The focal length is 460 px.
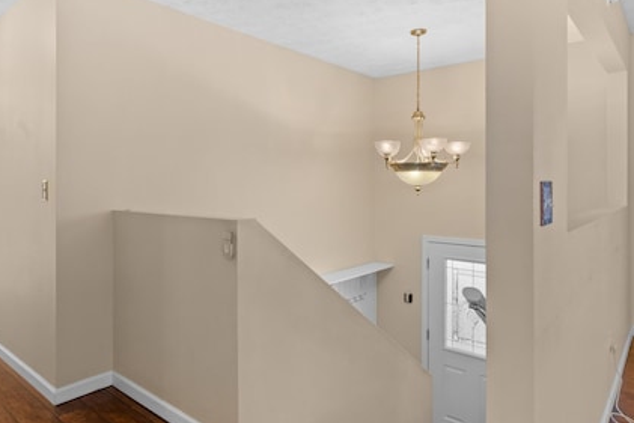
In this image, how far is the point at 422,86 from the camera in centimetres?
521

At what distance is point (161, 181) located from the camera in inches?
123

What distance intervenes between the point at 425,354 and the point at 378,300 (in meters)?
0.79

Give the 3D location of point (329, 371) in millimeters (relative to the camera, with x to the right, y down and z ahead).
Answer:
(61, 892, 2624)

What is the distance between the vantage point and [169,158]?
3180mm

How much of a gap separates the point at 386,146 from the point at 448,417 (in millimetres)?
3259

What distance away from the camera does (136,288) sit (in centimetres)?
267

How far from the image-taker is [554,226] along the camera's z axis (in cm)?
168

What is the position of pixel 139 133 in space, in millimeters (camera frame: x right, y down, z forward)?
(-1187, -523, 2965)

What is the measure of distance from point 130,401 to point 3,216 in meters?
1.58

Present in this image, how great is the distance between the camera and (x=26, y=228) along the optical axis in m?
2.81

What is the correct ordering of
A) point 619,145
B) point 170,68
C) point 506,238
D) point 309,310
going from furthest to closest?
point 619,145 > point 170,68 > point 309,310 > point 506,238

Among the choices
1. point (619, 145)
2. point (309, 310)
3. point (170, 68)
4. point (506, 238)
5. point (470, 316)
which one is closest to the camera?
point (506, 238)

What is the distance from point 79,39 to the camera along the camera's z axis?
8.60 feet

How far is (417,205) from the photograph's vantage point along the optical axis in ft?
17.5

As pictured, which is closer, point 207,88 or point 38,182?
point 38,182

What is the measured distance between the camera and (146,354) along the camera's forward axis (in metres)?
2.60

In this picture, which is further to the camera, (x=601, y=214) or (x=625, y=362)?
(x=625, y=362)

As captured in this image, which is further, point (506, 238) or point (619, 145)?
point (619, 145)

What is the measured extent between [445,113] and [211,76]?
8.96ft

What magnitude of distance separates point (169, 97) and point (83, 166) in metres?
0.83

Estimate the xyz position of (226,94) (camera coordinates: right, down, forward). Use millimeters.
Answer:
(-745, -964, 3673)

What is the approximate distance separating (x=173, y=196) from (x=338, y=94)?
251cm
